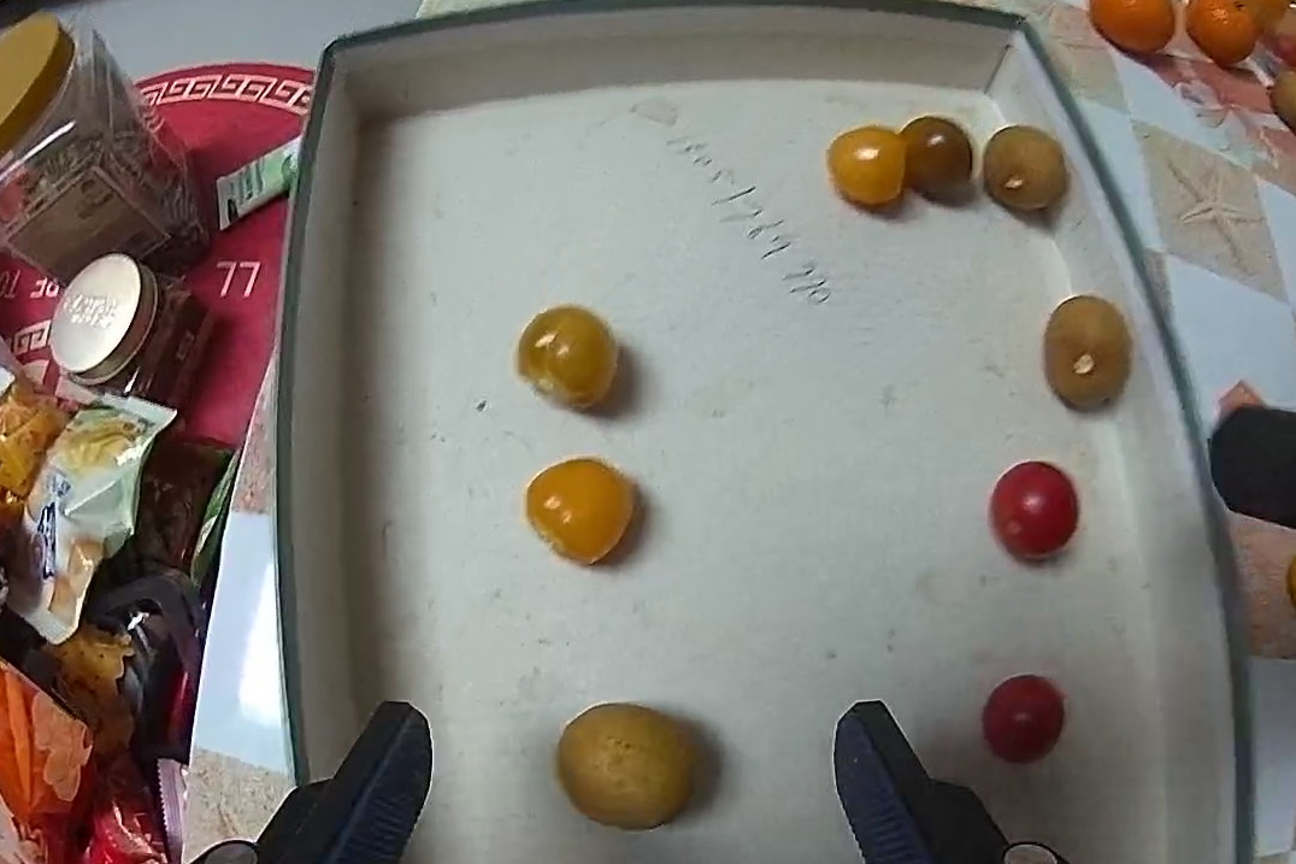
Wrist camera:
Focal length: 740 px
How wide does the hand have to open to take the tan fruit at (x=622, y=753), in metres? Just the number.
0.026
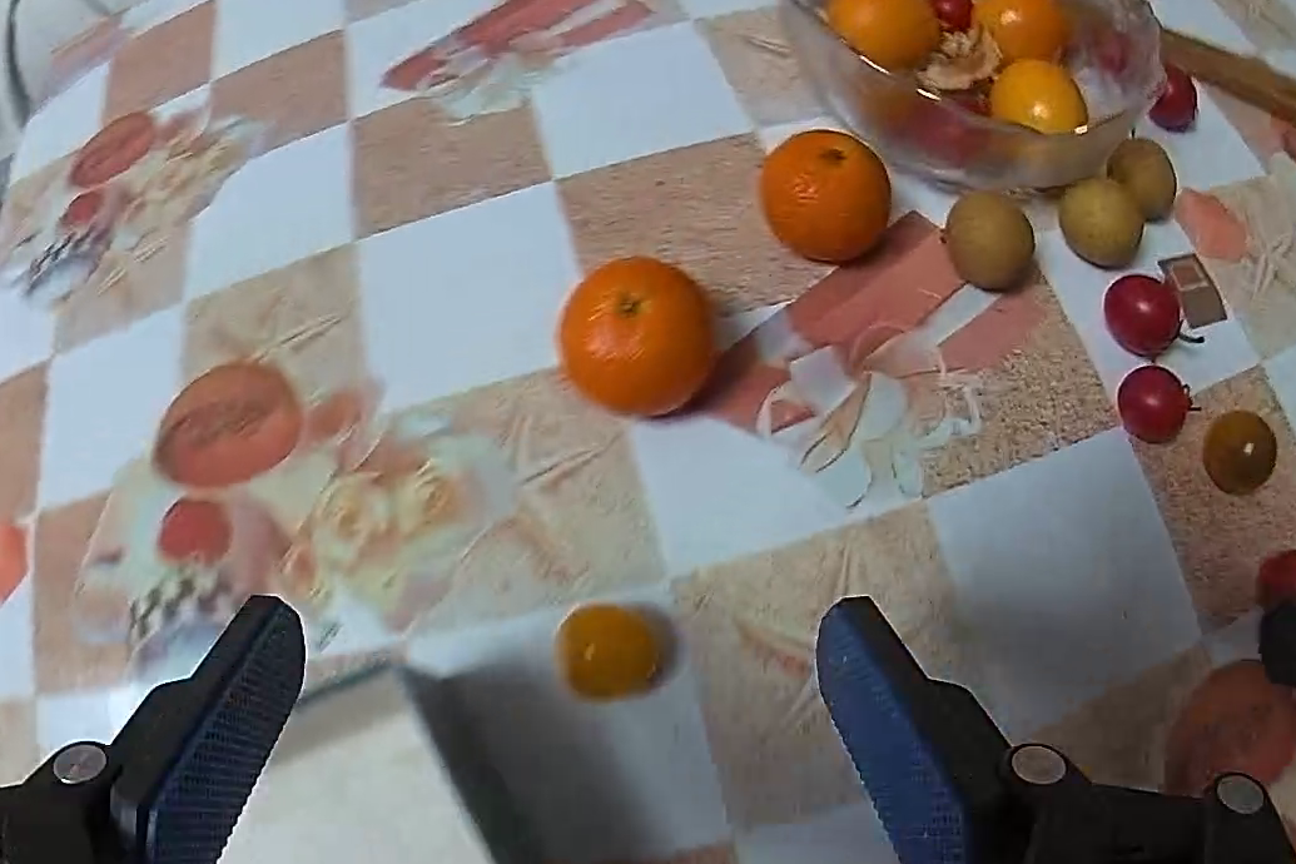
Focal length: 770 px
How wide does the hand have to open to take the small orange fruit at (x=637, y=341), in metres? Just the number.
0.037
